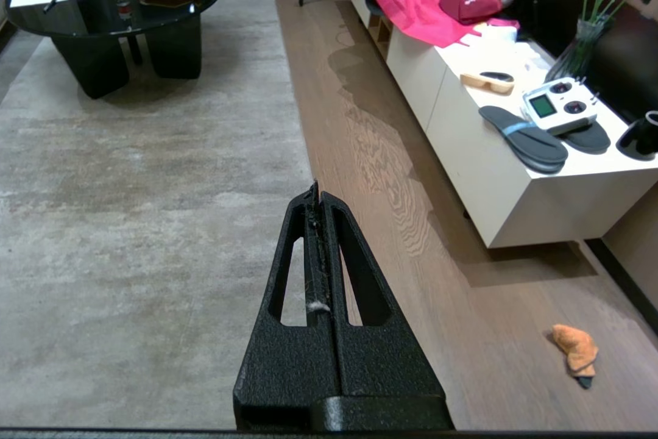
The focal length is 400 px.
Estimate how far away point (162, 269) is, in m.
1.28
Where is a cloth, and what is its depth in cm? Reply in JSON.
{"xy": [574, 353], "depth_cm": 106.6}
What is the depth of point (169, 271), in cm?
128.1
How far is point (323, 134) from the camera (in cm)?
174.7
